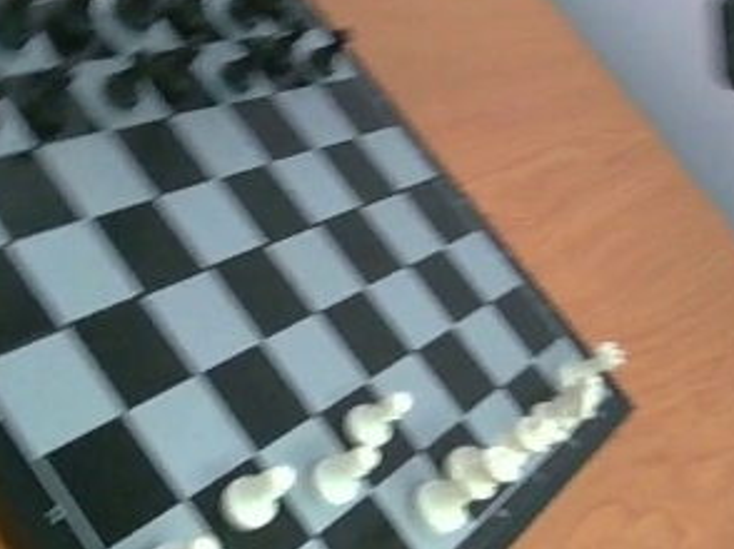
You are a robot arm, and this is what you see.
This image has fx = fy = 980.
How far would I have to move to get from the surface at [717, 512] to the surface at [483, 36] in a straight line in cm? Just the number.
32.3
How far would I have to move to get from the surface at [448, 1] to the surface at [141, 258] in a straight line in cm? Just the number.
36.7
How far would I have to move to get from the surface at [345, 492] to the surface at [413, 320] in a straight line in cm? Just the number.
9.6
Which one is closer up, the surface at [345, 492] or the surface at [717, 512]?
surface at [345, 492]
